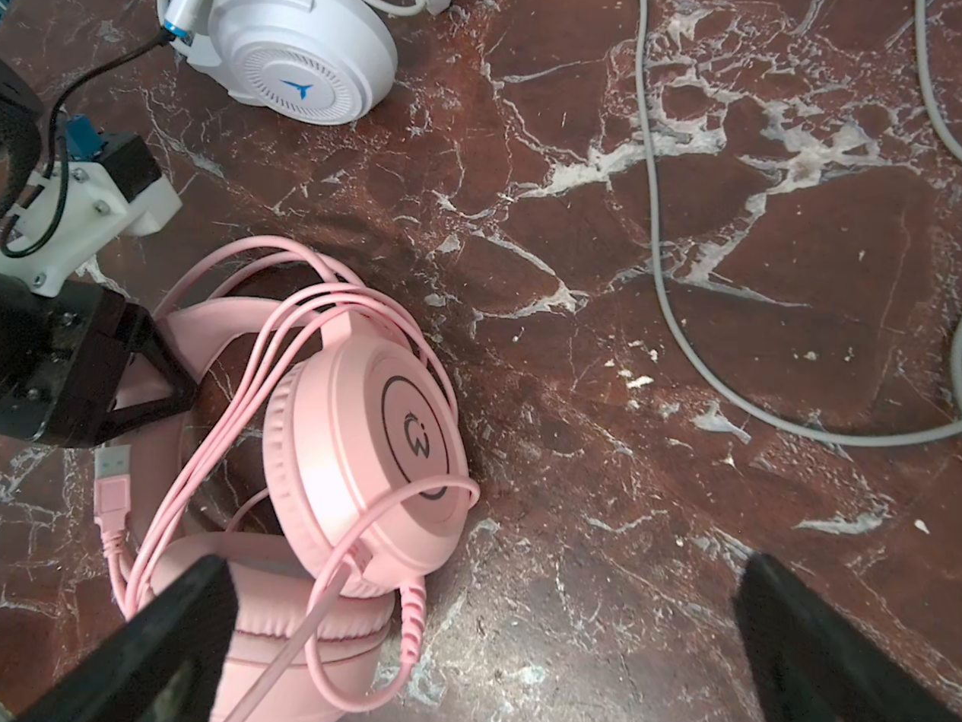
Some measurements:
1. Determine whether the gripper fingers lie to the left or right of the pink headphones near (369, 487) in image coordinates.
right
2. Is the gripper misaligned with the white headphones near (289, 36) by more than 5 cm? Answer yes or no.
yes
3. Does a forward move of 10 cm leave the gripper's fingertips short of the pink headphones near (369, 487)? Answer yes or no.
no
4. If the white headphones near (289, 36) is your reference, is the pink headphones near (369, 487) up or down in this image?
down
